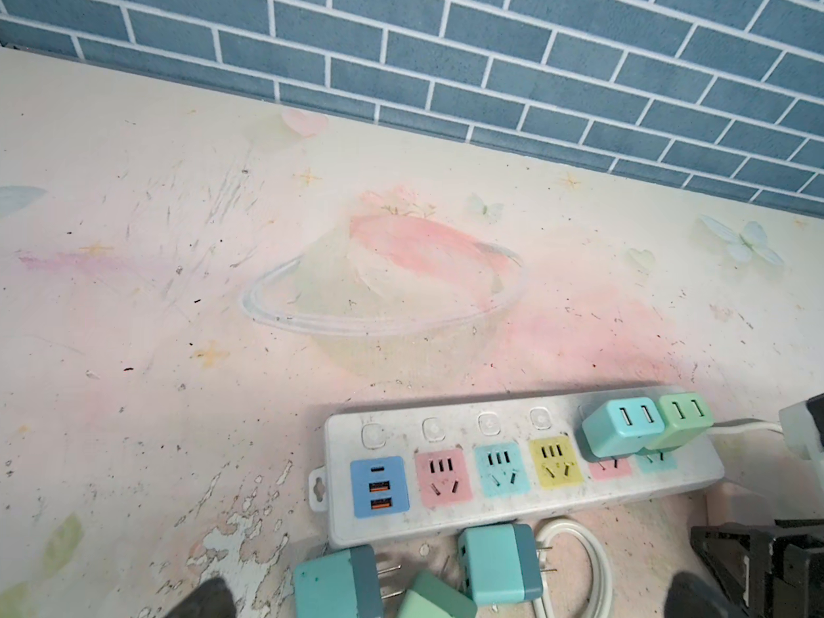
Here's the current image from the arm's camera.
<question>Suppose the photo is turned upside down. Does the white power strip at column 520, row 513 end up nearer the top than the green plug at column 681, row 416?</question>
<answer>Yes</answer>
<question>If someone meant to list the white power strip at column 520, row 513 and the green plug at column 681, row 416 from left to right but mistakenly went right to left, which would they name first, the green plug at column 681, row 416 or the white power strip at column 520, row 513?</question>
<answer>The green plug</answer>
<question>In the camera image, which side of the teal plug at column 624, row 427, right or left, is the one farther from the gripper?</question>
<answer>Right</answer>
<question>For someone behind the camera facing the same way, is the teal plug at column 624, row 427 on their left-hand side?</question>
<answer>No</answer>
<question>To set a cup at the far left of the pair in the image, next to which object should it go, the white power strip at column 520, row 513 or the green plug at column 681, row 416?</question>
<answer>The white power strip</answer>
